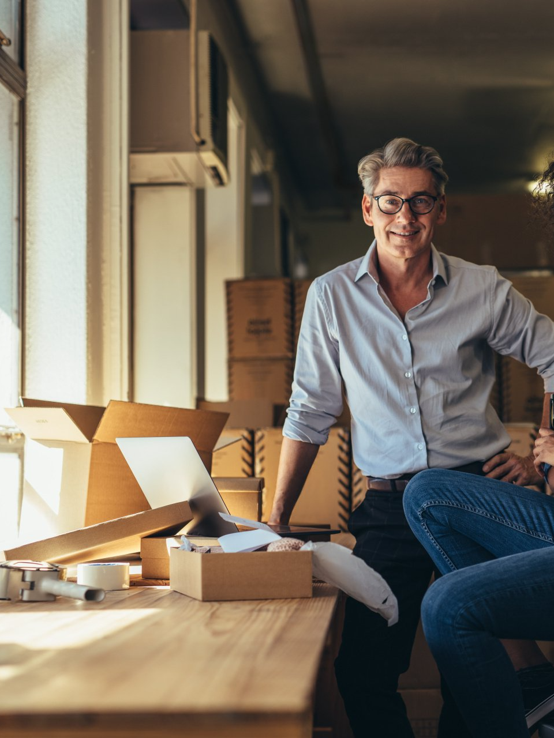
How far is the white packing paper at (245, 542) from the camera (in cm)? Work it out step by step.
Opposite edges: (220, 546), (280, 536)
Physical size ≈ 10.1 cm
Apparent size = √((280 − 220)² + (546 − 536)²) = 61 px
Focal length ≈ 910 px
Depth = focal length × physical size ÷ apparent size = 910 × 10.1 ÷ 61 = 150.7 cm
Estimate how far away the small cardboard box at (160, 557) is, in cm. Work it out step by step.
Opposite edges: (140, 545), (218, 543)
Physical size ≈ 15.5 cm
Apparent size = √((218 − 140)² + (545 − 543)²) = 78 px
Depth = focal length × physical size ÷ apparent size = 910 × 15.5 ÷ 78 = 180.8 cm
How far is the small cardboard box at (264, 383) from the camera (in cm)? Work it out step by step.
Opposite edges: (228, 381), (292, 381)
Physical size ≈ 33.5 cm
Apparent size = 292 − 228 = 64 px
Depth = focal length × physical size ÷ apparent size = 910 × 33.5 ÷ 64 = 476.3 cm
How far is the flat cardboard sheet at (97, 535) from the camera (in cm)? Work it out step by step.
Opposite edges: (5, 559), (189, 507)
Physical size ≈ 36.7 cm
Apparent size = √((189 − 5)² + (559 − 507)²) = 191 px
Depth = focal length × physical size ÷ apparent size = 910 × 36.7 ÷ 191 = 174.9 cm
